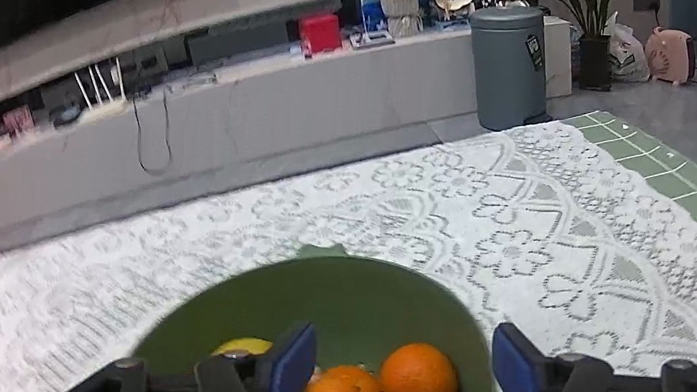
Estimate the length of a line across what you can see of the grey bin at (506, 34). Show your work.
True size ≈ 23.4 cm
Edge pixels: (474, 70), (544, 64)
Apparent size = √((544 - 474)² + (70 - 64)²) = 70 px
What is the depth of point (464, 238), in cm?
43.5
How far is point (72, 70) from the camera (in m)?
1.592
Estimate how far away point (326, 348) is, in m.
0.300
